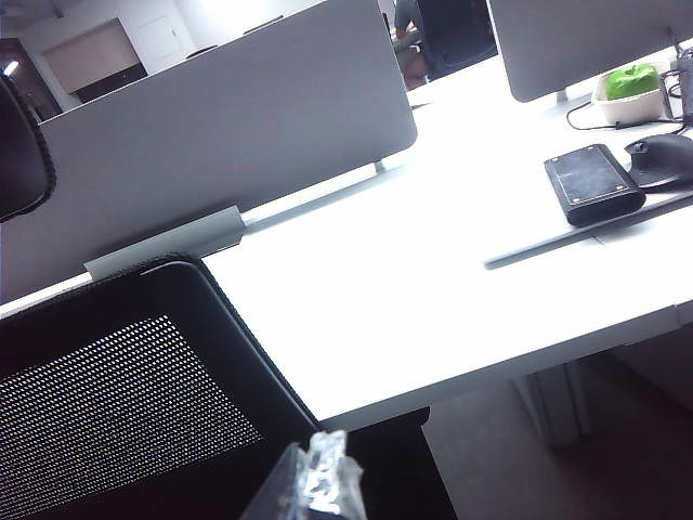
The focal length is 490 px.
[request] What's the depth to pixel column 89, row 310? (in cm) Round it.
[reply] The camera is 33 centimeters from pixel column 89, row 310.
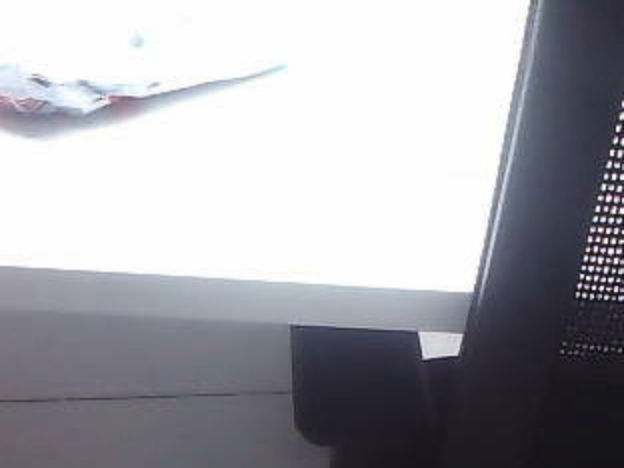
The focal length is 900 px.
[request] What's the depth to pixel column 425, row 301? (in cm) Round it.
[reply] The camera is 44 centimeters from pixel column 425, row 301.
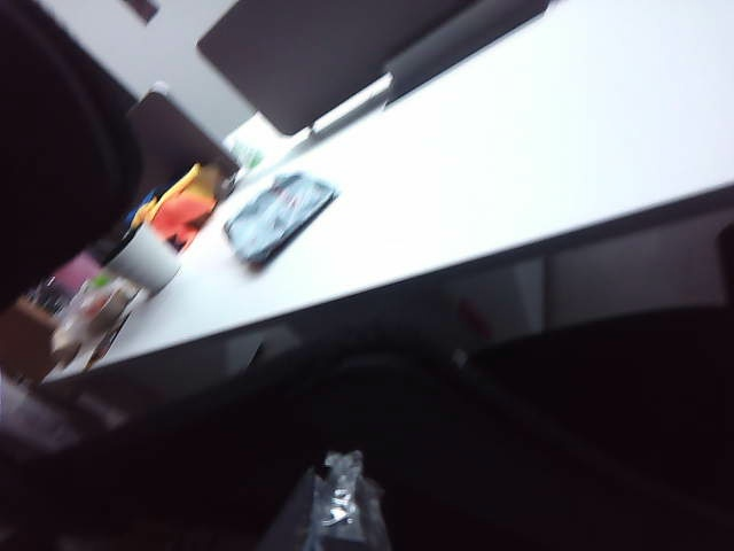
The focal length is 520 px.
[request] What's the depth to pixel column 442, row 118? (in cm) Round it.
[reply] The camera is 90 centimeters from pixel column 442, row 118.
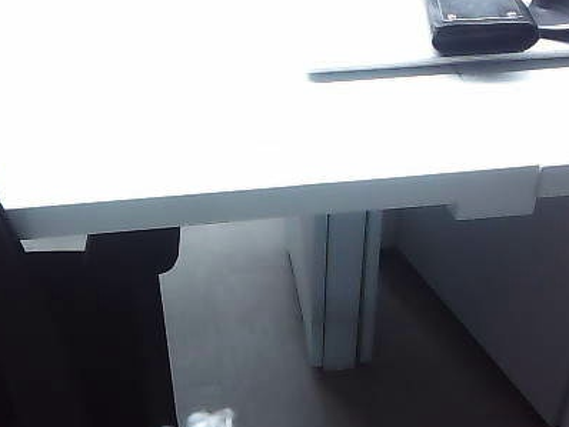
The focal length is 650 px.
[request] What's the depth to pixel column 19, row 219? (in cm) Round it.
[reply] The camera is 41 centimeters from pixel column 19, row 219.
